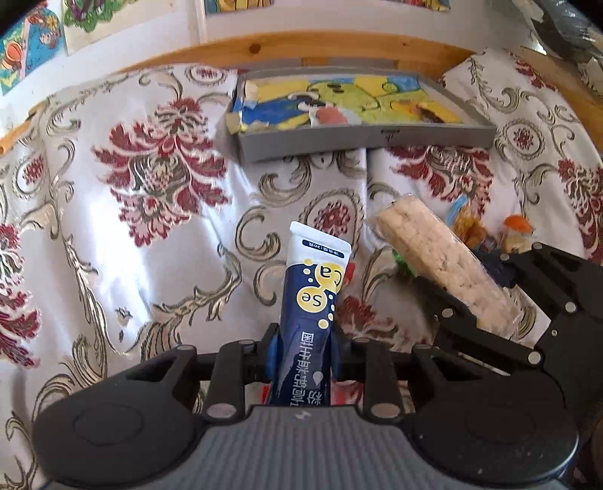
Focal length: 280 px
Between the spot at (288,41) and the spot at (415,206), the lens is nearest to the spot at (415,206).
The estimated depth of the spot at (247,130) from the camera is 26.5 cm.
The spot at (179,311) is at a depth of 20.8 cm.
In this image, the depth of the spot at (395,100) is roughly 40.3 cm.
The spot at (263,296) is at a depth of 23.7 cm.
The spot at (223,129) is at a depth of 29.6 cm.
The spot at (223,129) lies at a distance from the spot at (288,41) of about 25.1 cm.
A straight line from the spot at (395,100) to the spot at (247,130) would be 29.2 cm long.
